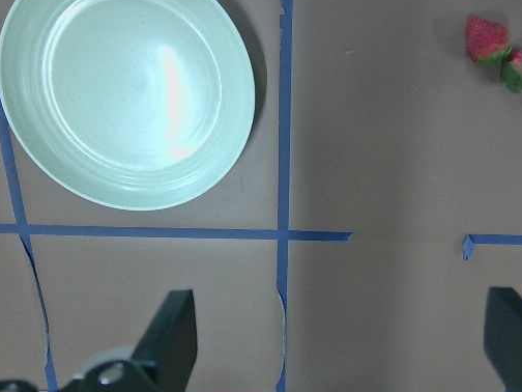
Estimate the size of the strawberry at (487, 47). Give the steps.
True size: about 3.3 cm
Edges: (487, 20), (487, 64)
Size in the image = 64 - 20 = 44 px
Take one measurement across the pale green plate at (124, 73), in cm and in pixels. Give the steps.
True size: about 19.7 cm
Edges: (5, 20), (246, 141)
Size in the image = sqrt((246 - 5)^2 + (141 - 20)^2) = 270 px
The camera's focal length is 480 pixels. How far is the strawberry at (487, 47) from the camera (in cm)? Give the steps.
Depth = focal length * true size / size in the image = 480 * 3.3 / 44 = 36.0 cm
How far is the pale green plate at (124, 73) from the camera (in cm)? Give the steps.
Depth = focal length * true size / size in the image = 480 * 19.7 / 270 = 35.0 cm
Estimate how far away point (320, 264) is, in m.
0.455
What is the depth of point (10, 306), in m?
0.474
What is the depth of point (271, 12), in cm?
37.6
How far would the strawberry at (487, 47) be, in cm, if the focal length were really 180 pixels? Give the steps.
Depth = focal length * true size / size in the image = 180 * 3.3 / 44 = 13.5 cm
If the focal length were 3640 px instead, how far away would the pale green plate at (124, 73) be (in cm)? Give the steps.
Depth = focal length * true size / size in the image = 3640 * 19.7 / 270 = 265.6 cm
